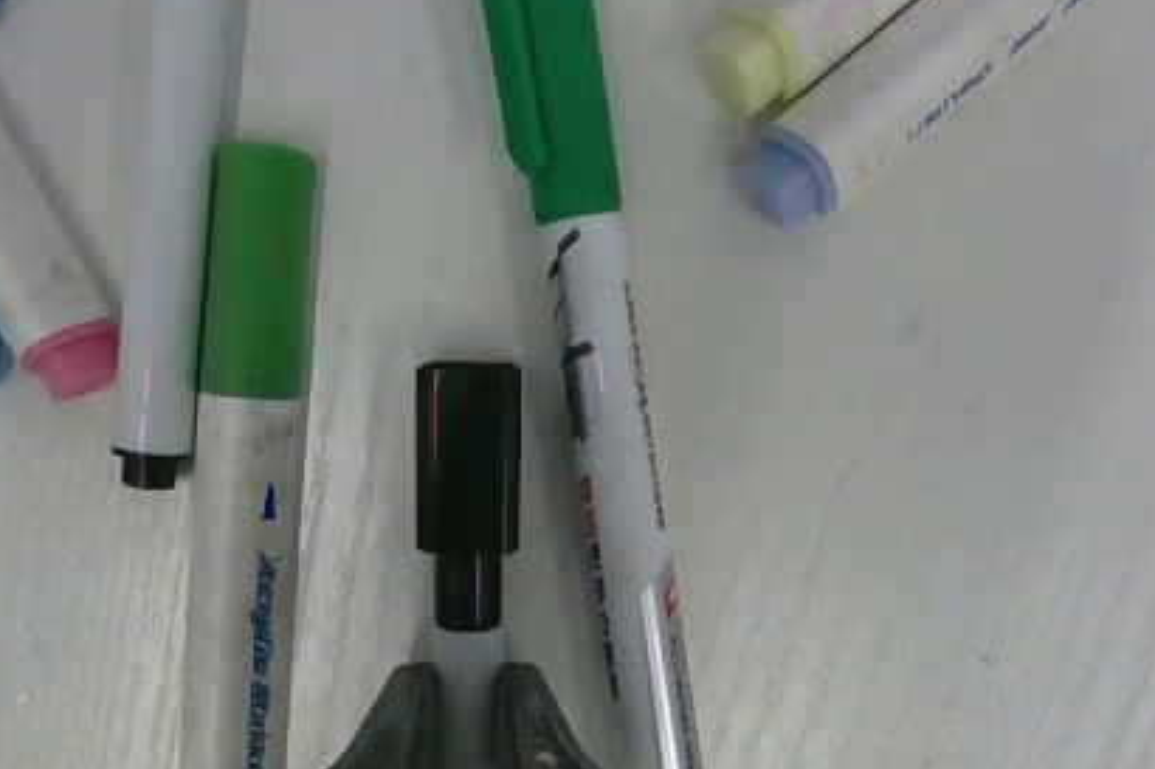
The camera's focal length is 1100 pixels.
Can you estimate how wide the green cap seen at (x=263, y=184) actually is?
1.2 cm
Can you tell how far the small black cap seen at (x=145, y=471) is from the camera?
[A] 93.0 cm
[B] 13.7 cm
[C] 49.1 cm
[D] 26.0 cm
[B] 13.7 cm
Report the point-to-point distance between the green cap seen at (x=263, y=184) and the small black cap seen at (x=145, y=471).
[A] 1.7 cm
[B] 3.8 cm
[C] 0.8 cm
[B] 3.8 cm
